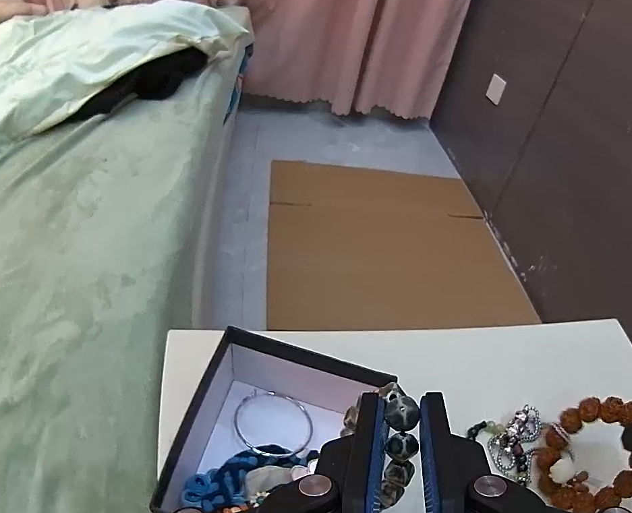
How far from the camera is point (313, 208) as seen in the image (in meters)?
1.151

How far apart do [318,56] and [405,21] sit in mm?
345

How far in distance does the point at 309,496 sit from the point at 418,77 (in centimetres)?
161.6

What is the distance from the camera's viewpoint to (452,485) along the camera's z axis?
0.069 meters

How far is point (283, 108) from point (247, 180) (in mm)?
564

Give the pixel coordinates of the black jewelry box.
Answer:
(193, 423)

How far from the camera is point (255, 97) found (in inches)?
66.59

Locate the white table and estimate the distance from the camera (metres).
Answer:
(531, 362), 0.305 metres

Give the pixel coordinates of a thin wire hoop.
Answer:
[272,426]

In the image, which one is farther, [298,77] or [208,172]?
[298,77]

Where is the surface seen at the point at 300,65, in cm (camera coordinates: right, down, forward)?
(-8.4, -71.4, 144.8)

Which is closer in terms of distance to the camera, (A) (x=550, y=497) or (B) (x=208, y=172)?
(A) (x=550, y=497)

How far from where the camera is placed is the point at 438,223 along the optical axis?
3.857 ft

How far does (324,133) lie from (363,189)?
1.227 ft

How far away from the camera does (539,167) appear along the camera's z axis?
0.965 metres

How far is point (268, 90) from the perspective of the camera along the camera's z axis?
151.5cm

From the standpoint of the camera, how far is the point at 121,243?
0.358 m

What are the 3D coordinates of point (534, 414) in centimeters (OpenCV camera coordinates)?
(16.2, 11.9, 26.5)

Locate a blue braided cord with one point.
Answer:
(234, 476)

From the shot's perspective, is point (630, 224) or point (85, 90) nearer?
point (85, 90)

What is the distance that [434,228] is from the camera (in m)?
1.155

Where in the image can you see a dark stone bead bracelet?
(400, 446)
